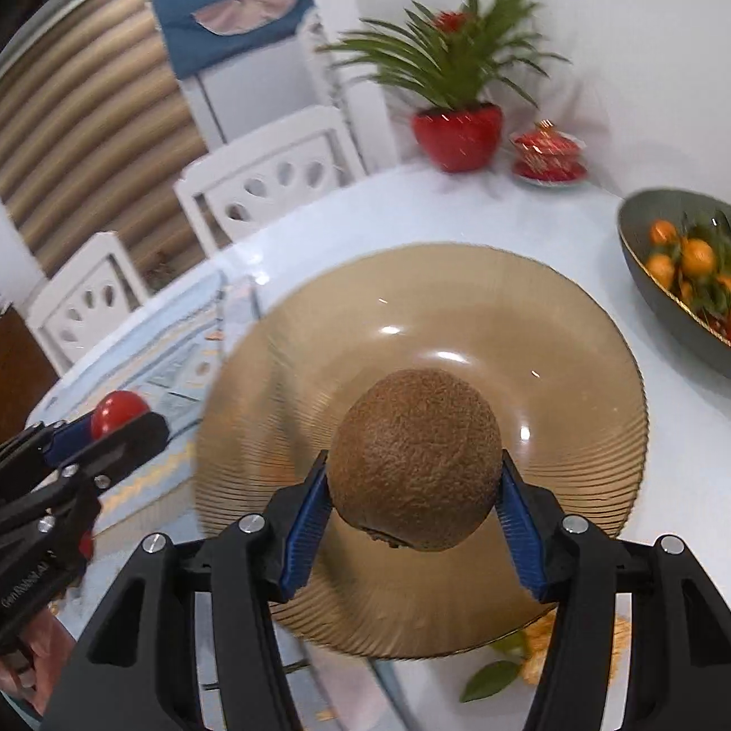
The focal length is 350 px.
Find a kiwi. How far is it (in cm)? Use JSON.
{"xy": [416, 450], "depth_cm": 8.8}
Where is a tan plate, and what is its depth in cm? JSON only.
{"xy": [488, 315], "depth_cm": 25.7}
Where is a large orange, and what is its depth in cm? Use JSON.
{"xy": [697, 257], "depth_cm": 21.0}
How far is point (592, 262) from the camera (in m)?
0.33
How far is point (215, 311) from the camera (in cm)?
38.1
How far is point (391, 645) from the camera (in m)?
0.12
